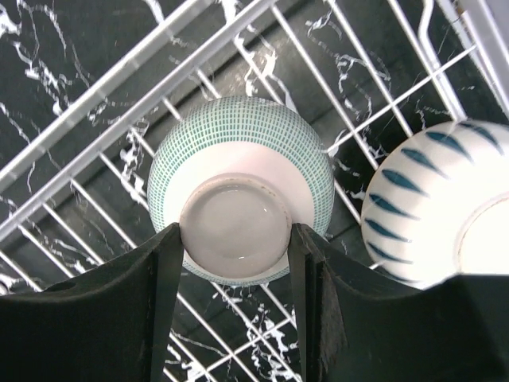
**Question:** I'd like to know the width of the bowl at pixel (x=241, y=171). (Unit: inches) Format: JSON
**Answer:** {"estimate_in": 3.4}

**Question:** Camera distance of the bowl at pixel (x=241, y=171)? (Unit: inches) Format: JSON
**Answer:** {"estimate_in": 5.6}

